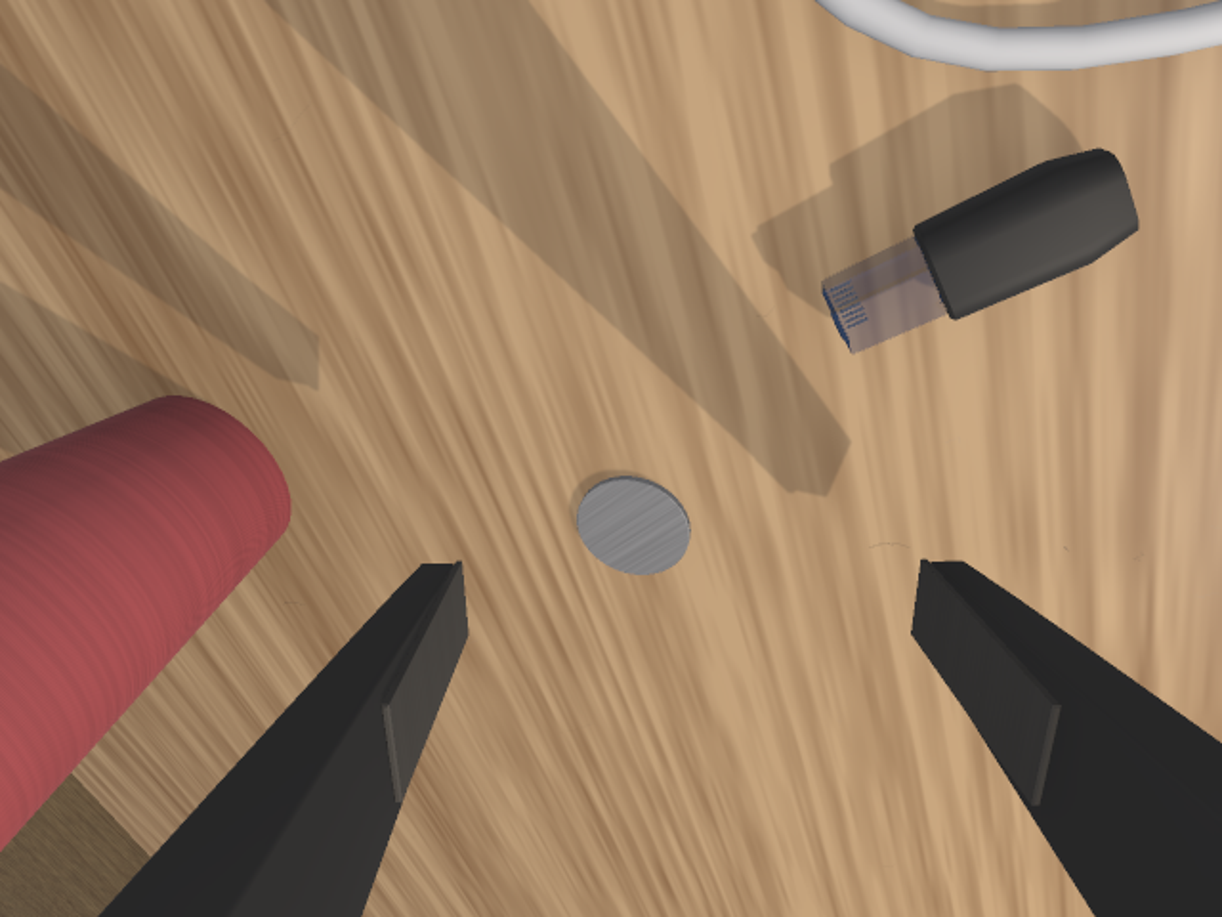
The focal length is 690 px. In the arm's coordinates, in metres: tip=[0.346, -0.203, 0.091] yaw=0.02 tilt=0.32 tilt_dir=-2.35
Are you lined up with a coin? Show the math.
Coin: pixel (634, 526)
Where the gripper would land: (709, 507)
Offset right in the image ≈ -0.015 m
Offset up in the image ≈ -0.006 m
Image right, in the arm's axes = (cos(yaw), sin(yaw)) = (cos(0.02), sin(0.02)) = (1.000, 0.020)
Image up, in the arm's axes = (-sin(yaw), cos(yaw)) = (-0.020, 1.000)
Move = offset right * image right + offset up * image up = -0.015 * (1.000, 0.020) + (-0.006) * (-0.020, 1.000) = (-0.015, -0.006) m
Target = tip + move = (0.346, -0.203) + (-0.015, -0.006) = (0.331, -0.209) m
Length of the move = sqrt((-0.015)^2 + (-0.006)^2) = 0.016 m
Lined up (within 0.02 m)? 0.016 < 0.02, so yes
